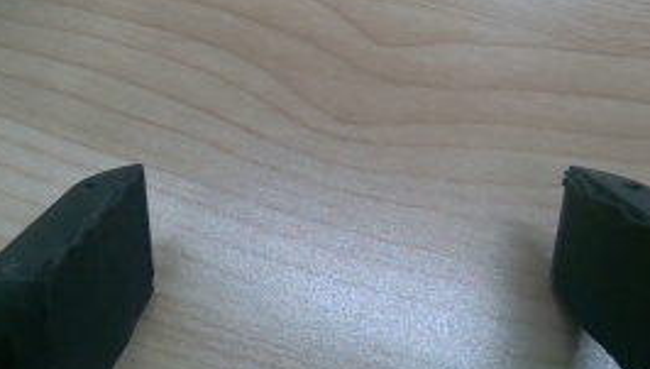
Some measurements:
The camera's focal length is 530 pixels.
**Which is closest to the camera between pixel x=529, y=358 and pixel x=169, y=13?**
Pixel x=529, y=358

**So how far away from us is pixel x=228, y=15 in this picture?**
Roughly 135mm

**What's the distance from my viewpoint to pixel x=10, y=69?**
Roughly 126mm

**Find the depth of pixel x=514, y=86.**
Roughly 128mm

**distance from camera to pixel x=477, y=257?**
Roughly 109mm

**What's the depth of pixel x=196, y=113 in this frame?**
Roughly 121mm

**Not the pixel distance, the real one: how far is pixel x=514, y=86 from pixel x=196, y=113?**
Roughly 75mm

